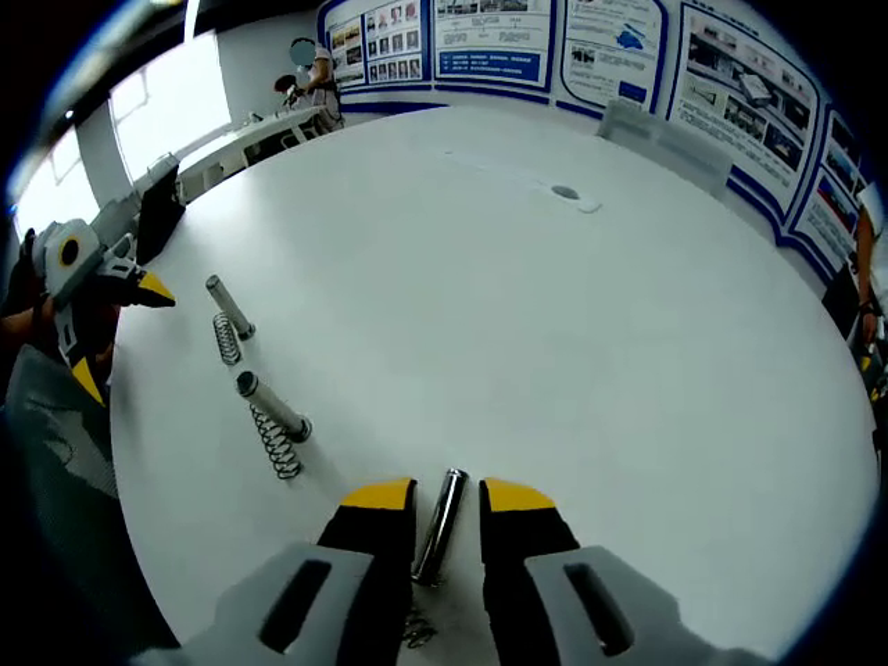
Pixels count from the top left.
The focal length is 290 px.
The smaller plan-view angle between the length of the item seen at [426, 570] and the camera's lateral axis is 74 deg.
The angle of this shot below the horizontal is 52 deg.
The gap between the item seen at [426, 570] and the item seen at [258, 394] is 79 mm.
